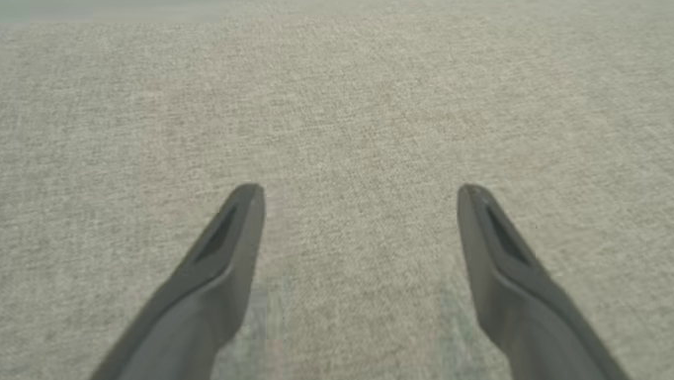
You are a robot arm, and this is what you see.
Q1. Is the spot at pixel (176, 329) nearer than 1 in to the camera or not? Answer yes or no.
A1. No

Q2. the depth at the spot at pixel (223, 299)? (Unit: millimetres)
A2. 79 mm

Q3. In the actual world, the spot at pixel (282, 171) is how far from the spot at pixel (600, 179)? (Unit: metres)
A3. 0.104 m

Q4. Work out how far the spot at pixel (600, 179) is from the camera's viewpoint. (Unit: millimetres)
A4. 156 mm

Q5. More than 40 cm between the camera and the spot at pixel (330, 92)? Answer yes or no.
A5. No

